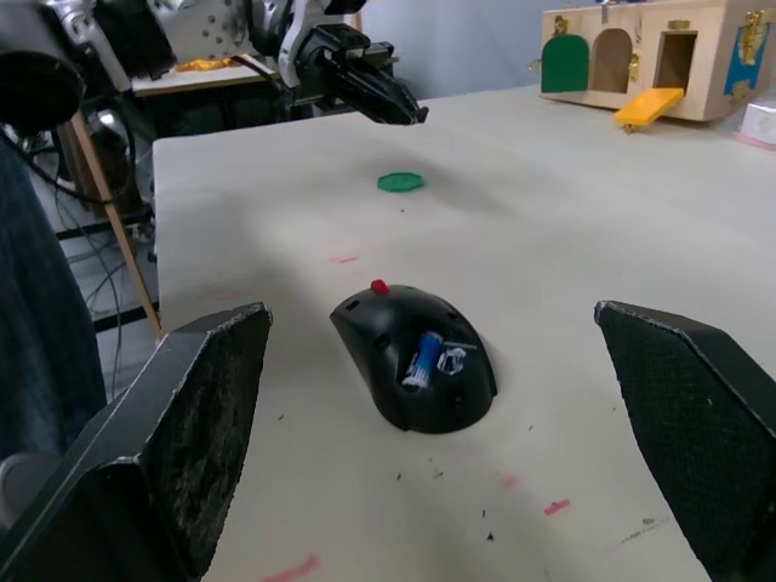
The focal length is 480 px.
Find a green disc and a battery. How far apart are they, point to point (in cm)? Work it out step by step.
Green disc: at (399, 182), depth: about 47.5 cm
Battery: at (422, 360), depth: about 21.9 cm
Offset in the image plane: about 13.9 cm
Depth offset = 47.5 - 21.9 = 25.6 cm
Distance = sqrt(offset in the image plane^2 + depth offset^2) = sqrt(13.9^2 + 25.6^2) = 29.1 cm
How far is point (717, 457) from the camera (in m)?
0.067
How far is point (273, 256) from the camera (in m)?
0.366
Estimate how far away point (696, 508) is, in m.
0.071
